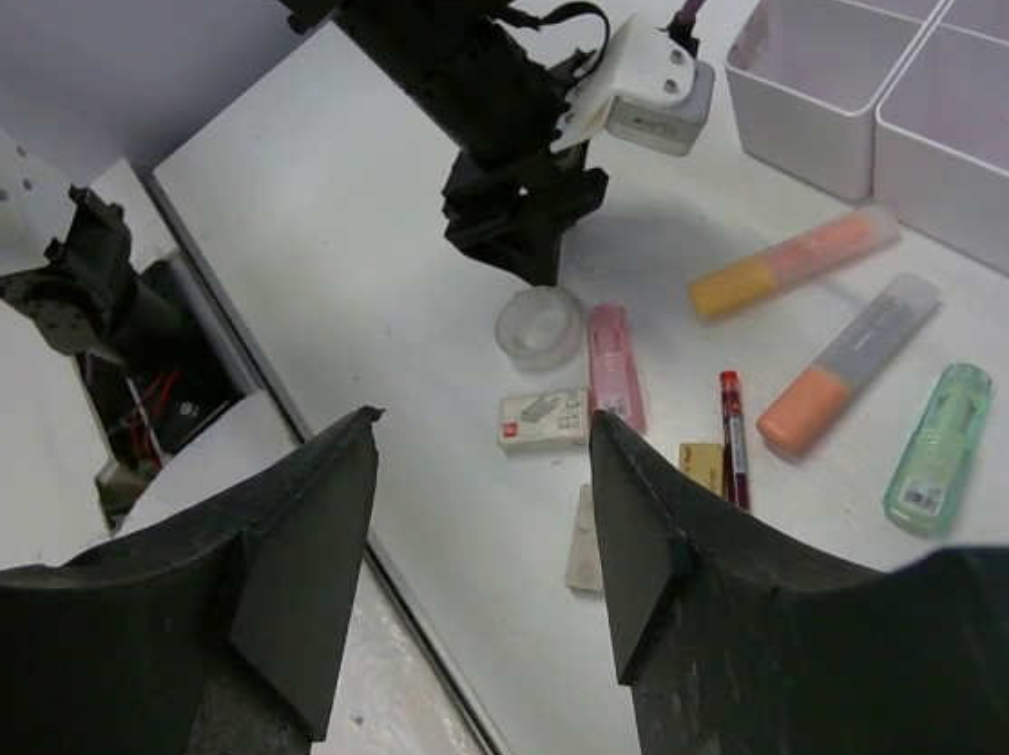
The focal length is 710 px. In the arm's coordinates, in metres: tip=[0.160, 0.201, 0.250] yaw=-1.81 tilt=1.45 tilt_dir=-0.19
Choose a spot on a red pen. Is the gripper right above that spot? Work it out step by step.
Red pen: at (736, 478)
Spot straight below the gripper: (685, 627)
Offset right in the image ≈ 0.034 m
Offset up in the image ≈ 0.066 m
Image right, in the arm's axes = (cos(yaw), sin(yaw)) = (cos(-1.81), sin(-1.81)) = (-0.237, -0.972)
Image up, in the arm's axes = (-sin(yaw), cos(yaw)) = (0.972, -0.237)
Move = offset right × image right + offset up × image up = 0.034 × (-0.237, -0.972) + 0.066 × (0.972, -0.237) = (0.056, -0.049) m
Target = tip + move = (0.160, 0.201) + (0.056, -0.049) = (0.216, 0.152) m
Distance to move = √(0.056² + (-0.049)²) = 0.074 m
Lined up (within 0.02 m)? 0.074 ≥ 0.02, so no
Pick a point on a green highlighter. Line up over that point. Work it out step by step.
Green highlighter: at (924, 491)
Spot straight below the gripper: (685, 627)
Offset right in the image ≈ 0.114 m
Offset up in the image ≈ 0.047 m
Image right, in the arm's axes = (cos(yaw), sin(yaw)) = (cos(-1.81), sin(-1.81)) = (-0.237, -0.972)
Image up, in the arm's axes = (-sin(yaw), cos(yaw)) = (0.972, -0.237)
Move = offset right × image right + offset up × image up = 0.114 × (-0.237, -0.972) + 0.047 × (0.972, -0.237) = (0.019, -0.122) m
Target = tip + move = (0.160, 0.201) + (0.019, -0.122) = (0.179, 0.079) m
Distance to move = √(0.019² + (-0.122)²) = 0.123 m
Already lined up (within 0.02 m)? 0.123 ≥ 0.02, so no
